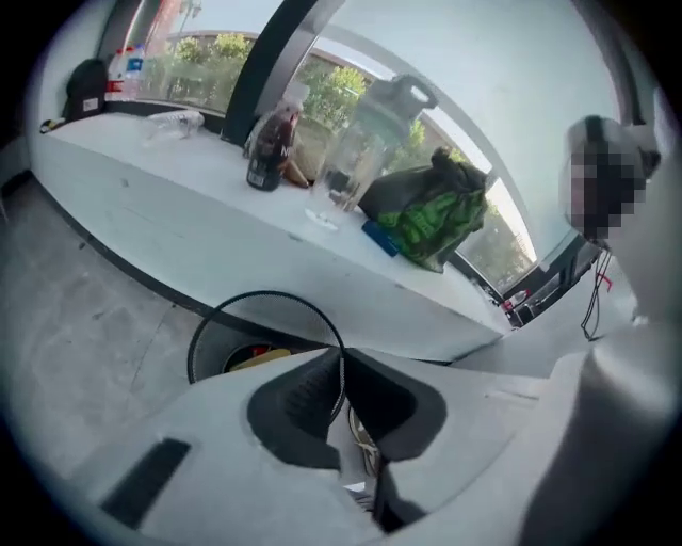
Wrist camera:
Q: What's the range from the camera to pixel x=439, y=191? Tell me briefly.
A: Roughly 11.4 in from the viewpoint.
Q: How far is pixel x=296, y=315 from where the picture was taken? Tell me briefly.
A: 13.4 in from the camera.
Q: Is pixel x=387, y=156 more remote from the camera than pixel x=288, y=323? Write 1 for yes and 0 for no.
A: 0
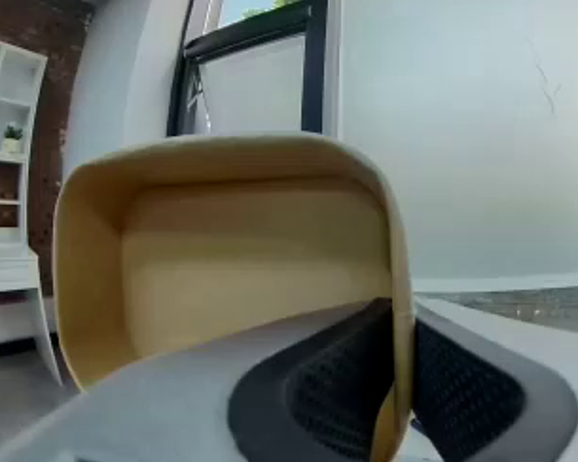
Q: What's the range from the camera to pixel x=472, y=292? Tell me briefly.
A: Roughly 33.4 in from the viewpoint.
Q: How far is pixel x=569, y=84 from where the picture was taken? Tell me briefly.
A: 21.7 in from the camera.
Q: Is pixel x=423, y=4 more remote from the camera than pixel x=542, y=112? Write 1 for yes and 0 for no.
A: 1
